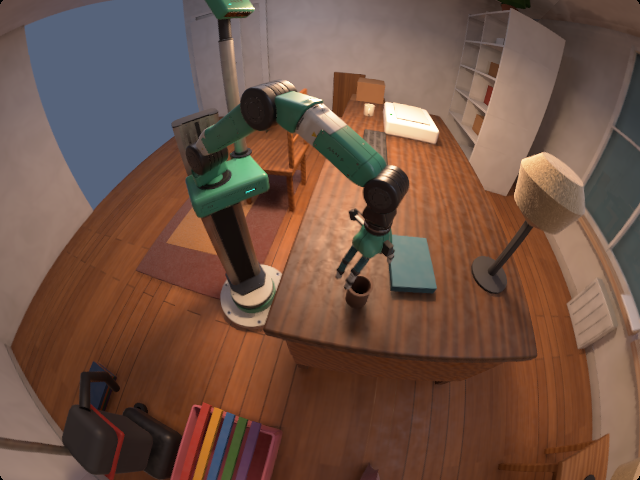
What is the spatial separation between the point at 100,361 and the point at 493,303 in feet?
7.87

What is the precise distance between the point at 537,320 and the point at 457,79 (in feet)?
10.81

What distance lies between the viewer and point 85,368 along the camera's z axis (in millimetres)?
1001

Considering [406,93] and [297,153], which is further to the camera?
[406,93]

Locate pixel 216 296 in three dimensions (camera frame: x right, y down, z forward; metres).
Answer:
(-0.718, 0.392, 1.526)

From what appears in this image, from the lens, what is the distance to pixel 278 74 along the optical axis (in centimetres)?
335.5

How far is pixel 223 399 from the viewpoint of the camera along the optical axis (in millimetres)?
1089

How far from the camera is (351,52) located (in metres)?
2.89

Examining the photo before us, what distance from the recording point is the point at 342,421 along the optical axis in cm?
104.3

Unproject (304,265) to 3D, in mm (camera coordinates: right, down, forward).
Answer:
(-53, 88, 821)

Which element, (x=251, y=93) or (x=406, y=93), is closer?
(x=251, y=93)

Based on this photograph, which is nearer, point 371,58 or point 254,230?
point 254,230

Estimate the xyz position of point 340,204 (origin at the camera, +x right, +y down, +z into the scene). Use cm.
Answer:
(9.0, -15.6, 104.0)

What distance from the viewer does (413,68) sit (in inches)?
112.47

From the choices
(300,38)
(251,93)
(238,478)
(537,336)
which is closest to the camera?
(251,93)

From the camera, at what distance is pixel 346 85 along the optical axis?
323.4 centimetres

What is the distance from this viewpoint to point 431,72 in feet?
9.25

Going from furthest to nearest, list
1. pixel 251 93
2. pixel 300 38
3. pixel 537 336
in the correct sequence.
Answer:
1. pixel 300 38
2. pixel 537 336
3. pixel 251 93

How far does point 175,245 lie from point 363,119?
1.92 m

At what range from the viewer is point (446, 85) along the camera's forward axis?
2.90m

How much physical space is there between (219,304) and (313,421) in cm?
96.9

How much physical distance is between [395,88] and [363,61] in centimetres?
67.3

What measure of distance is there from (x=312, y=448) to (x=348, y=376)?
0.48m
